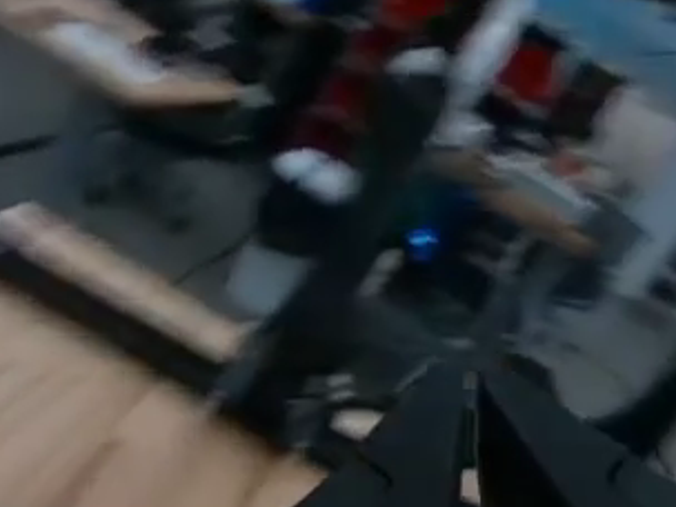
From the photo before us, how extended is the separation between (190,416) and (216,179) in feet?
10.723

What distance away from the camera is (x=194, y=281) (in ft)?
9.883

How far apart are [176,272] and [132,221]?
13.99 inches

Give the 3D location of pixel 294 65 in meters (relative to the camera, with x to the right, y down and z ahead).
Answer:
(-0.219, -0.999, 3.926)

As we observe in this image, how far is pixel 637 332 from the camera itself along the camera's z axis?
448.4cm

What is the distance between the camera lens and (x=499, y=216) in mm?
3293

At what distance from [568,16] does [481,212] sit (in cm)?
175.2

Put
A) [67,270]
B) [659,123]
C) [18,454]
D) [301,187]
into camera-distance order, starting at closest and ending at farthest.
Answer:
[18,454], [67,270], [301,187], [659,123]

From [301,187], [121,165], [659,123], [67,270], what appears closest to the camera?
[67,270]

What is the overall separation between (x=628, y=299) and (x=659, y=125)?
1.155 metres

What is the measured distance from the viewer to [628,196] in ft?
15.238

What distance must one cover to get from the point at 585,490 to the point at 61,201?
3244 millimetres

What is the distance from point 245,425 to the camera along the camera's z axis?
812mm

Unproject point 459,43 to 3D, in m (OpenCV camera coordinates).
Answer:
(0.128, -0.220, 0.753)

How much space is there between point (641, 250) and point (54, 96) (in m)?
3.629

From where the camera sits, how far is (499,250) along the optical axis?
3352 millimetres

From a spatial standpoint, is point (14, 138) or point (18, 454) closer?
point (18, 454)

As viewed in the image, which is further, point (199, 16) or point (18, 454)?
point (199, 16)

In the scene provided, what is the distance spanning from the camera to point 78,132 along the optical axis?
12.173 feet

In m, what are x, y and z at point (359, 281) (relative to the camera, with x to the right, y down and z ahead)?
(0.024, 0.029, 0.756)

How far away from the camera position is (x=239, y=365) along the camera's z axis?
34.16 inches

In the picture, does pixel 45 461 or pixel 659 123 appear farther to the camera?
pixel 659 123

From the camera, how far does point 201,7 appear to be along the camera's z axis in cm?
389.2
